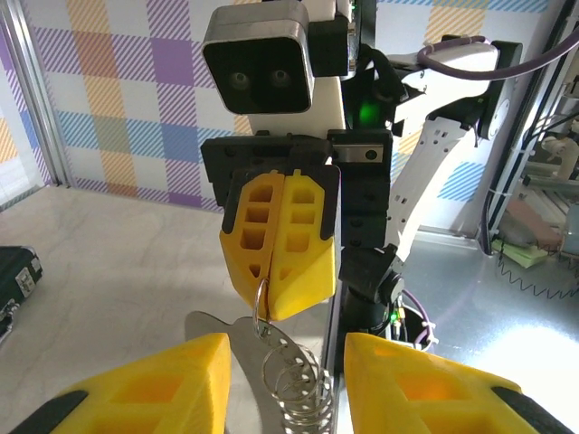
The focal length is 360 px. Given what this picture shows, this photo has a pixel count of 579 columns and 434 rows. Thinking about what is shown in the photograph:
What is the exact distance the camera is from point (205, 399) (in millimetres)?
66

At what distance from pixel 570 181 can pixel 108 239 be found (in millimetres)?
1253

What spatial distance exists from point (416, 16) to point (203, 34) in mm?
396

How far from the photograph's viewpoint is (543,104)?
60.4cm

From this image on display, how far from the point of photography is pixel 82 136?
2.845ft

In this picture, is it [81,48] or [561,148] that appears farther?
[561,148]

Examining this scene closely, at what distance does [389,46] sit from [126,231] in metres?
0.62

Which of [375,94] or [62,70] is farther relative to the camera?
[62,70]

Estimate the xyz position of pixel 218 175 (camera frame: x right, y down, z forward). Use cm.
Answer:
(-3.6, -2.3, 19.5)

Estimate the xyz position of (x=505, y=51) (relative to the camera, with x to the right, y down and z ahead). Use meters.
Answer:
(0.259, -0.196, 0.412)

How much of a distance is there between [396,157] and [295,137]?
1.933 ft

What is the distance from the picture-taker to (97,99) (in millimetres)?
810

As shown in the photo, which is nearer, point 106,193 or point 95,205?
point 95,205

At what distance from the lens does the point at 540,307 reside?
593 mm

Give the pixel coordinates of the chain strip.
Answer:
[294, 384]

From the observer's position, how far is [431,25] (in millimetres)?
604

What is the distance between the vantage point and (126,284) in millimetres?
590

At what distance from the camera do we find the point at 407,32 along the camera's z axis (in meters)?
0.62
